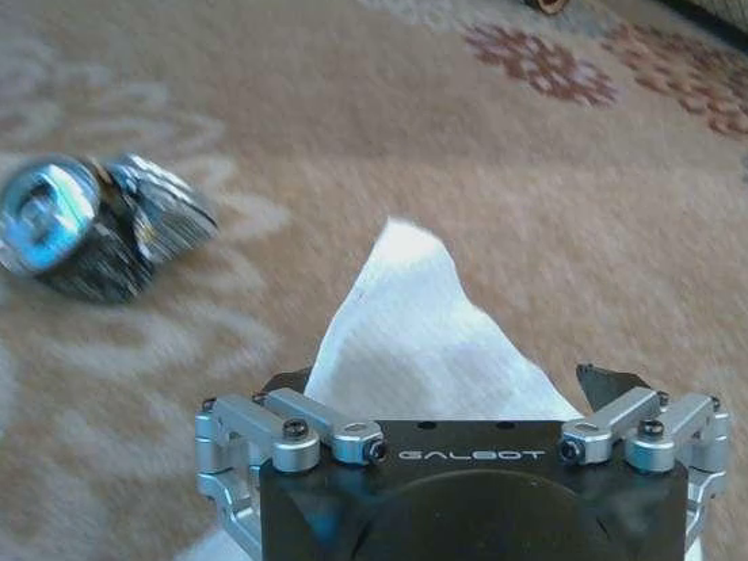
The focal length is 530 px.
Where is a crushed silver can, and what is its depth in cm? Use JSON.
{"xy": [88, 228], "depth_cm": 22.5}
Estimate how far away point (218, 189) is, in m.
0.320
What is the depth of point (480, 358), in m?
0.227
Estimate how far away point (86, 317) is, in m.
0.232
